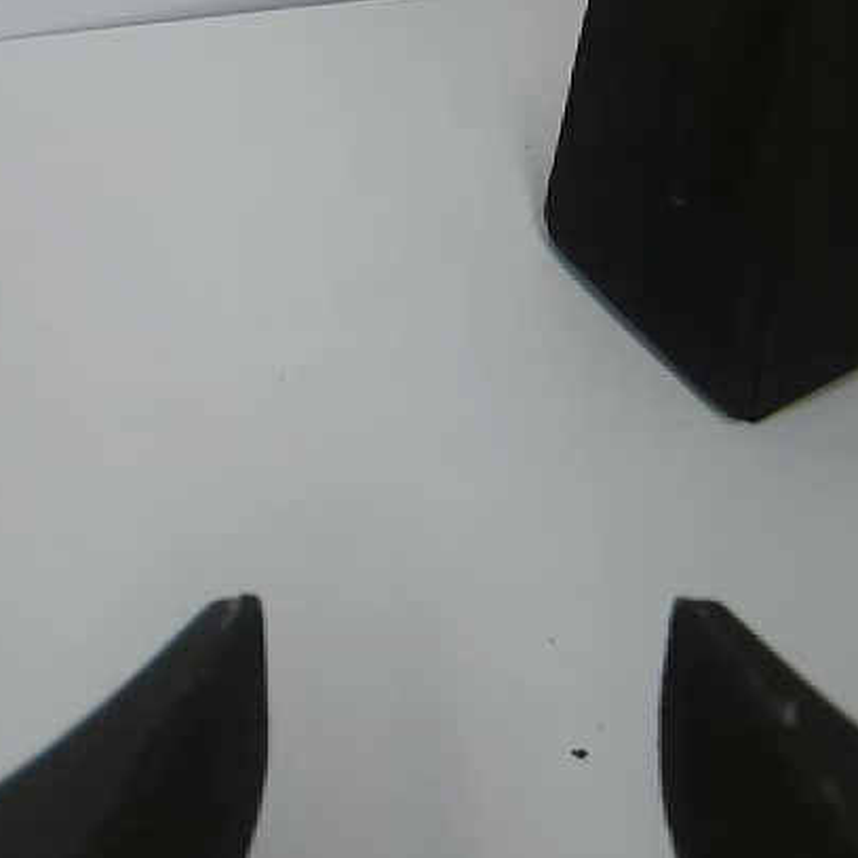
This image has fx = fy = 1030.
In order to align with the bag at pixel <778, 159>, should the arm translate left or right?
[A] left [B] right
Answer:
B
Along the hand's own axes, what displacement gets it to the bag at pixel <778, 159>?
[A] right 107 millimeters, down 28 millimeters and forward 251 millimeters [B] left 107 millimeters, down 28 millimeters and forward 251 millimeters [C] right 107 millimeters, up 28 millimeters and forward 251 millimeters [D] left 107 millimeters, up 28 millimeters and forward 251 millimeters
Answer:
C
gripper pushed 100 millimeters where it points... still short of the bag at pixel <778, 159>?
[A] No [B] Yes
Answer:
B
